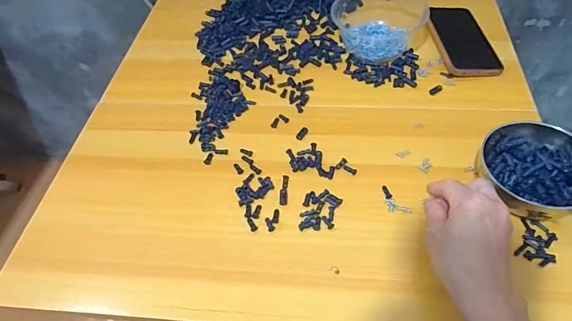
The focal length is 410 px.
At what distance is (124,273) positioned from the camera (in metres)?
0.426

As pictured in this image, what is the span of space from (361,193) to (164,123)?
277 mm

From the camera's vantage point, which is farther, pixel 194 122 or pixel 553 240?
pixel 194 122

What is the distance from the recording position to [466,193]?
36.3 cm

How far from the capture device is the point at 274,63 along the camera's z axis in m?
0.624

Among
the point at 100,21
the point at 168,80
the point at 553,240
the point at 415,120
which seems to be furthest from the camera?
the point at 100,21

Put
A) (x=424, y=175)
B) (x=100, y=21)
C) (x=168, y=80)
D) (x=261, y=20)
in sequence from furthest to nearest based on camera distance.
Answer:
1. (x=100, y=21)
2. (x=261, y=20)
3. (x=168, y=80)
4. (x=424, y=175)

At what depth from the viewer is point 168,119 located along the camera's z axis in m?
0.556

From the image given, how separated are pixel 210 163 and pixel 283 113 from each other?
0.119 metres

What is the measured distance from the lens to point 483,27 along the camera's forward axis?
64.1 cm

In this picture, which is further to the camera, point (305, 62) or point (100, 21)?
point (100, 21)

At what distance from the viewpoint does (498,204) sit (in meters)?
0.357

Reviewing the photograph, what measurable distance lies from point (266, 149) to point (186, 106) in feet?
0.467

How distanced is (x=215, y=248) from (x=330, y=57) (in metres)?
0.342

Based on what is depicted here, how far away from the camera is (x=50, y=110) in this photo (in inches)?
40.86

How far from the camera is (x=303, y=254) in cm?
42.4

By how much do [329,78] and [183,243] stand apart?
1.020 ft

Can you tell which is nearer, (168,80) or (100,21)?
(168,80)

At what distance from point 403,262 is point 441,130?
0.195 meters

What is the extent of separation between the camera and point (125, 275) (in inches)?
16.74

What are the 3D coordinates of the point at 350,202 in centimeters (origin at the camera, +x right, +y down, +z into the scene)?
(7.1, 4.7, 45.5)

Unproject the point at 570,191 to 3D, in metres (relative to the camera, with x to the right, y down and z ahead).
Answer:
(0.279, 0.031, 0.402)

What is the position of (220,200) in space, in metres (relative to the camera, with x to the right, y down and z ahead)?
(-0.075, 0.045, 0.470)
